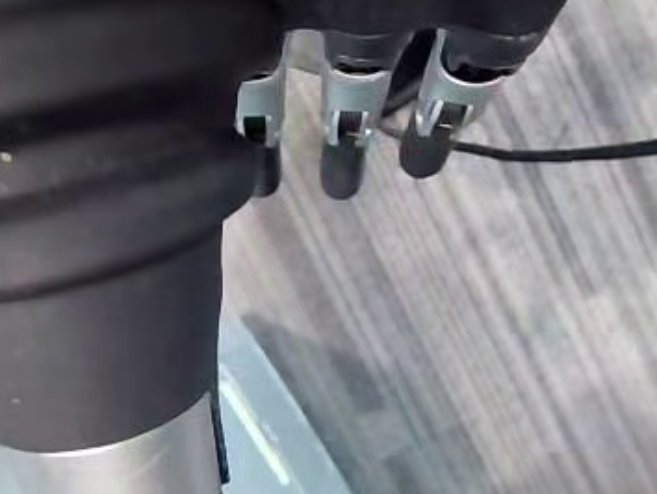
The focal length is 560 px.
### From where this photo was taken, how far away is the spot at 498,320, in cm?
Approx. 52.1 centimetres.

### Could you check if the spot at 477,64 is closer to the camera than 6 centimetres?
No.

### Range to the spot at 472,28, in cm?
Approx. 9.8 centimetres.

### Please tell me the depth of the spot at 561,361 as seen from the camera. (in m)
Approx. 0.517 metres.

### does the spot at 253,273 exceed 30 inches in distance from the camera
No.

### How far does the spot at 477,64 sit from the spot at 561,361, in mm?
Approx. 456 millimetres.

